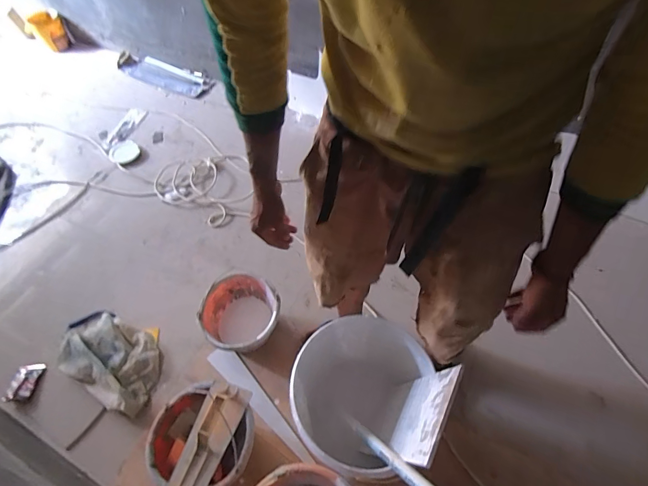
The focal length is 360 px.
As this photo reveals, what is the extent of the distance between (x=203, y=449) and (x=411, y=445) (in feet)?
1.659

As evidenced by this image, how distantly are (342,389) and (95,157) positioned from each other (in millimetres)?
1548

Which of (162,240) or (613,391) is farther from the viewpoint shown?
(162,240)

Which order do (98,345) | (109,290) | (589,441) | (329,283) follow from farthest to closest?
1. (109,290)
2. (98,345)
3. (589,441)
4. (329,283)

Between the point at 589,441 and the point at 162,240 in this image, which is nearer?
the point at 589,441

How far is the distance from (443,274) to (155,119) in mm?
1787

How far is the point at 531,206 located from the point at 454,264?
13.6 centimetres

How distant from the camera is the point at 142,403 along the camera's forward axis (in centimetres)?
110.8

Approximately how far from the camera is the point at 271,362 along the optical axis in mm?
1171

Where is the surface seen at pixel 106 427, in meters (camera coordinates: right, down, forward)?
(-0.627, 0.530, 1.071)

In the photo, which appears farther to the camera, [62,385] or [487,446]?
[62,385]

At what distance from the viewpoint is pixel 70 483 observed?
2.883 ft

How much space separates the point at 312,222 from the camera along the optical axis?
655mm

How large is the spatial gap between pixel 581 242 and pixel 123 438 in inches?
47.23

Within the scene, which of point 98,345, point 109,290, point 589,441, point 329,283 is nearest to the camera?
point 329,283

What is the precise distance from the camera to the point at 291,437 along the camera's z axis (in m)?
1.082

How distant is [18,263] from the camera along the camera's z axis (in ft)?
4.701

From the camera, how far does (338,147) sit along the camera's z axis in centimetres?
51.1

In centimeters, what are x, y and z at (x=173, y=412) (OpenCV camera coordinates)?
(-39.1, 43.6, 95.9)

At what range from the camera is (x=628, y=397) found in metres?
1.063

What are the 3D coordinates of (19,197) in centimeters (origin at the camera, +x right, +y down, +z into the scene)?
(-140.5, -21.2, 166.5)

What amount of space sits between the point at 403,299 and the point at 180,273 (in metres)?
0.818

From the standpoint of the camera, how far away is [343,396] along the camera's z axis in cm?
112.4
